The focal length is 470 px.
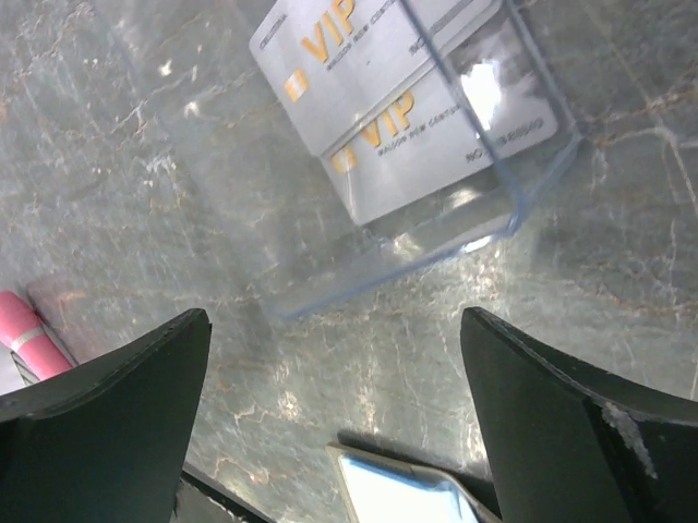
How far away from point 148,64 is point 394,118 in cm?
15.2

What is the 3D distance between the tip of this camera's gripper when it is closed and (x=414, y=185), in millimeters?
61

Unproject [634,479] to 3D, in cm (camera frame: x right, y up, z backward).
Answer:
(3.8, -2.9, -6.3)

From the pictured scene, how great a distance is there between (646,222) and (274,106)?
0.15 m

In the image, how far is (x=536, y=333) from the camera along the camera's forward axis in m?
0.18

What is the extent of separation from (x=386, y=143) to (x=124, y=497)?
13.5 cm

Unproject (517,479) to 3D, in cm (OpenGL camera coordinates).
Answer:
(3.7, -4.8, -10.4)

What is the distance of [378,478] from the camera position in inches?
9.91

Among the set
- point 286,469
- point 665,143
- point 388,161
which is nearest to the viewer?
point 665,143

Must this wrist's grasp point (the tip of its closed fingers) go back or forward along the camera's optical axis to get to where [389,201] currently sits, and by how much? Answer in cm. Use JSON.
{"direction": "forward", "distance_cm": 3.7}

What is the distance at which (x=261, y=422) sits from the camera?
12.97 inches

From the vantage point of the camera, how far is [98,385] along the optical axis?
3.31 inches

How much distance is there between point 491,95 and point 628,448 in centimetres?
11.2

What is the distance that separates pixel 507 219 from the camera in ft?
0.54

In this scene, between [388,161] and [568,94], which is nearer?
[568,94]

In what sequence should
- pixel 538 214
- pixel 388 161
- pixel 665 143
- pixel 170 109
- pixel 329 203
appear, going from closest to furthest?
pixel 665 143 < pixel 538 214 < pixel 388 161 < pixel 329 203 < pixel 170 109

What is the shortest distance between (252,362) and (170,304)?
8.2cm

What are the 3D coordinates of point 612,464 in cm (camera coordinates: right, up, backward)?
(3.8, -2.9, -6.8)

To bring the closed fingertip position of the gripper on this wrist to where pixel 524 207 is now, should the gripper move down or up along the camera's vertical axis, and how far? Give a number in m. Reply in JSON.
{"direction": "up", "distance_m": 0.036}

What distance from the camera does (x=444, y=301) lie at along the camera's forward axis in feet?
0.64

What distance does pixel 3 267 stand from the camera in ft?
1.83

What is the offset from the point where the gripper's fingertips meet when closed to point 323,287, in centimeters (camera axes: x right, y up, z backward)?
(-0.8, 0.5, -8.4)

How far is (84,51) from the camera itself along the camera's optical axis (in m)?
0.27

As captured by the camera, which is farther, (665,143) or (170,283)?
(170,283)

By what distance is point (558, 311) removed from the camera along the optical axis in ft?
0.55

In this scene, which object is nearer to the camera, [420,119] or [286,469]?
[420,119]

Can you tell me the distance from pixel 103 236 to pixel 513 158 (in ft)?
1.04
